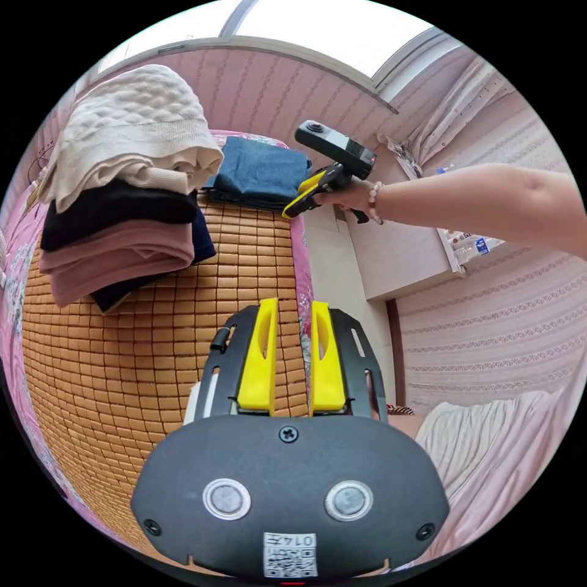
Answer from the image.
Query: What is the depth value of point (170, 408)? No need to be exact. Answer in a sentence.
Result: Relative to the camera, point (170, 408) sits at a depth of 9 inches.
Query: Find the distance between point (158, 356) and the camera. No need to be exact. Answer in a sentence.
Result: The camera is separated from point (158, 356) by 10 inches.
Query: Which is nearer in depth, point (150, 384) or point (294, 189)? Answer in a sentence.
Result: Point (150, 384) and point (294, 189) differ in depth, and the closer of them is point (150, 384).
